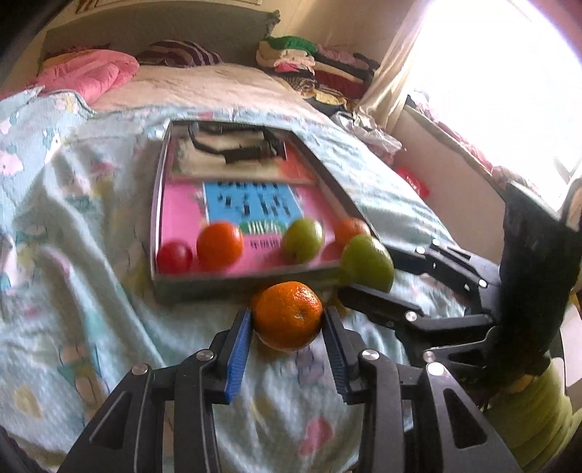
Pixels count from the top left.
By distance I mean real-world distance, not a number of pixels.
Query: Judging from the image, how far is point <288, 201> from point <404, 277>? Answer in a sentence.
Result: The direct distance between point <288, 201> and point <404, 277> works out to 17.7cm.
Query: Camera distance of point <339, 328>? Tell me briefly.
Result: Point <339, 328> is at a depth of 9.7cm.
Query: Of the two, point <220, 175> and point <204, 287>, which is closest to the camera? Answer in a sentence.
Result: Point <220, 175> and point <204, 287> differ in depth, and the closer of them is point <204, 287>.
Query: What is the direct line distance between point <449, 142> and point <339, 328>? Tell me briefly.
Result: Point <339, 328> lies at a distance from point <449, 142> of about 180.6cm.
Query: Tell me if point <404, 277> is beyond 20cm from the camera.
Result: yes
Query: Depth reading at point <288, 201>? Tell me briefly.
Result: Point <288, 201> has a depth from the camera of 27.6cm.
